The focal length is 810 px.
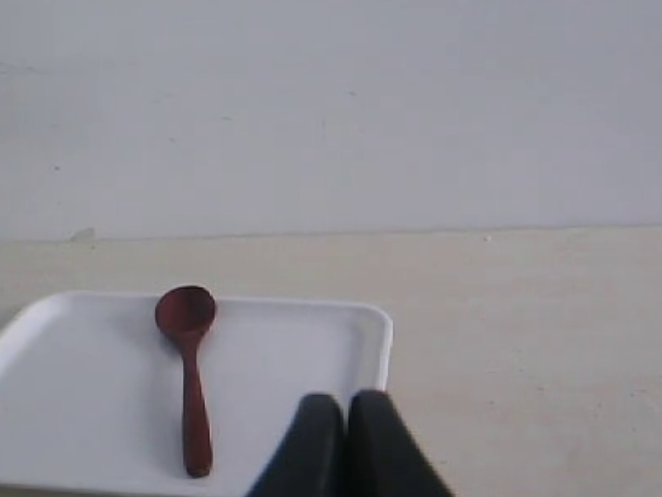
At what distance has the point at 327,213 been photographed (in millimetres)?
698

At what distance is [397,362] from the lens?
527 mm

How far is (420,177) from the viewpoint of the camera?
2.233 feet

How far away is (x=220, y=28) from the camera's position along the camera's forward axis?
0.625 meters

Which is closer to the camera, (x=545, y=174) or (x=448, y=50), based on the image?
(x=448, y=50)

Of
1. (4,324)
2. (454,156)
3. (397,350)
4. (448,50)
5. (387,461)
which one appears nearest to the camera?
(387,461)

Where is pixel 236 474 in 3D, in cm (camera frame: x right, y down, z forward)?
(-5.0, 11.9, 43.5)

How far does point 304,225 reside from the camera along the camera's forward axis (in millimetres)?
703

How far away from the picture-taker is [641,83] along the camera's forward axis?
0.638 m

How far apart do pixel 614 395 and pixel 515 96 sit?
26.3 centimetres

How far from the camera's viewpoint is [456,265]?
0.647 meters

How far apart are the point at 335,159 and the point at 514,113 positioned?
0.150 m

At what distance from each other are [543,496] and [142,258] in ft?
1.274

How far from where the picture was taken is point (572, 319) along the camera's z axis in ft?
1.861

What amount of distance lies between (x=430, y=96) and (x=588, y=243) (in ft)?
0.593

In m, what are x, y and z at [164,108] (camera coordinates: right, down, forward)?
(-0.134, -0.113, 0.657)

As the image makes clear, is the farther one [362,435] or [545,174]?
[545,174]

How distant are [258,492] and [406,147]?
595 mm

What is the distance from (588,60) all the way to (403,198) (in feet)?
0.604

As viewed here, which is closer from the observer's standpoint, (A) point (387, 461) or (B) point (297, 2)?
(A) point (387, 461)

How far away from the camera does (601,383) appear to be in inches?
19.65

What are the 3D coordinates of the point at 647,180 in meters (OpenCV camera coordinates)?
(0.266, -0.057, 0.679)

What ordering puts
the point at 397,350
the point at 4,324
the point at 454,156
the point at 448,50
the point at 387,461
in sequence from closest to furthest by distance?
the point at 387,461, the point at 397,350, the point at 4,324, the point at 448,50, the point at 454,156
